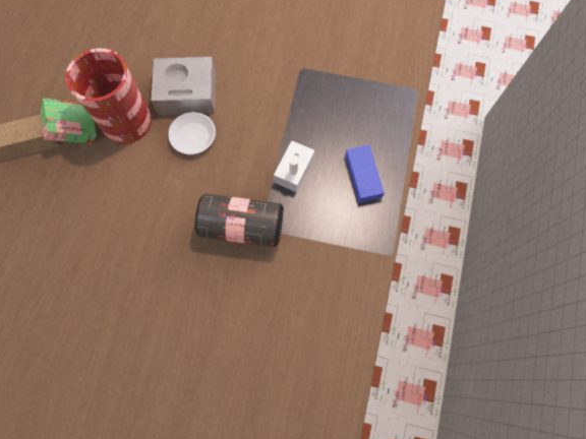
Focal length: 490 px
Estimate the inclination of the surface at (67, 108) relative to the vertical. 53 degrees
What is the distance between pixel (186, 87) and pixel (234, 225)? 25 centimetres
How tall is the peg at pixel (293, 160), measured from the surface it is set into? 4 centimetres
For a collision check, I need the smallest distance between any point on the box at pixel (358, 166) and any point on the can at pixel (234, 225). 12 centimetres
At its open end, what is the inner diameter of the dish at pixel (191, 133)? 7 centimetres
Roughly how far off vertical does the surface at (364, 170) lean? 90 degrees
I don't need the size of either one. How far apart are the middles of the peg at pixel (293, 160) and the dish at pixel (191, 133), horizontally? 18 centimetres
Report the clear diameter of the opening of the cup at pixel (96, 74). 8 centimetres
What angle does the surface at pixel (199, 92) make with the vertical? 90 degrees
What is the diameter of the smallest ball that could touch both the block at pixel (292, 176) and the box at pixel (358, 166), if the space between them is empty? 5 centimetres
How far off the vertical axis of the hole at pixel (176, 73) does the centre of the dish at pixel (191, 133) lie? 10 centimetres
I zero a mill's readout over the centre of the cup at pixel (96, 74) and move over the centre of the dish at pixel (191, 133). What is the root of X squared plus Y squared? 12 centimetres
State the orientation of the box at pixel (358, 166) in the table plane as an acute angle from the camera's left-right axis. 77 degrees
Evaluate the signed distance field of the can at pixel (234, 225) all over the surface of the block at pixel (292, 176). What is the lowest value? 4 centimetres
